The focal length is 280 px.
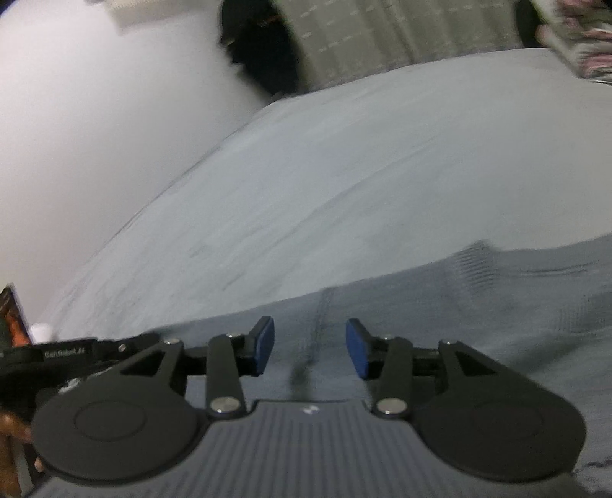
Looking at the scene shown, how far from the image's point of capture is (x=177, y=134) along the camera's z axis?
161.7cm

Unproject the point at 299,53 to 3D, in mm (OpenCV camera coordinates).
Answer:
(-76, -1669, 1936)

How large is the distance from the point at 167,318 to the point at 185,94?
1.916m

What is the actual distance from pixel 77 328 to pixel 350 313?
1.899 feet

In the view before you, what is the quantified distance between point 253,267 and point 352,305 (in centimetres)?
13.7

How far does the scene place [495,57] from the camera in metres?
0.652

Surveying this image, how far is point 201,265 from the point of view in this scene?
0.360m

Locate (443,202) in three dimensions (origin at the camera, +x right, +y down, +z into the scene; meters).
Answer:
(0.124, -0.048, 0.239)

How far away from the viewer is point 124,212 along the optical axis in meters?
1.365

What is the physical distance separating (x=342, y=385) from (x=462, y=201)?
190 mm

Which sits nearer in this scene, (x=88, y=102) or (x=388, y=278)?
(x=388, y=278)

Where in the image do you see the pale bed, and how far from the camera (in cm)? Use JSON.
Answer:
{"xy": [344, 172], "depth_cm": 37.7}

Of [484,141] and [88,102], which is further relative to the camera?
[88,102]

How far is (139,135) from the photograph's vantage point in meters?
1.404

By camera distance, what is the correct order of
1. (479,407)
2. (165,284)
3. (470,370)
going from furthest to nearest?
(165,284), (470,370), (479,407)

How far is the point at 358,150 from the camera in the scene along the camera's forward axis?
16.66 inches

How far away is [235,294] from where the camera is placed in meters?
0.275

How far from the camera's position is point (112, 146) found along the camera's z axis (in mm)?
1271
